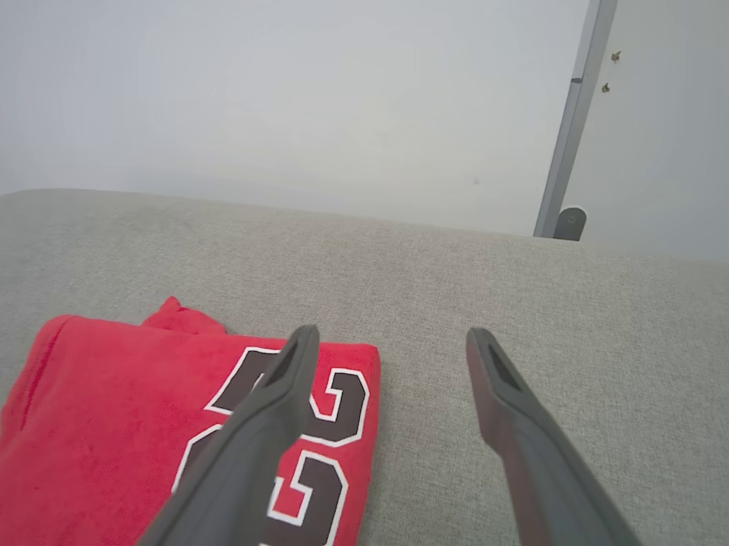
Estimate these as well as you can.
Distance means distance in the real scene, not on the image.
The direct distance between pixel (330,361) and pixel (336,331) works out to 70 millimetres.
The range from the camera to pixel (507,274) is 325 millimetres.
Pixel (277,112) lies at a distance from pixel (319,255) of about 362 millimetres.
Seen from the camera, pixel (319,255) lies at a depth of 362 millimetres.
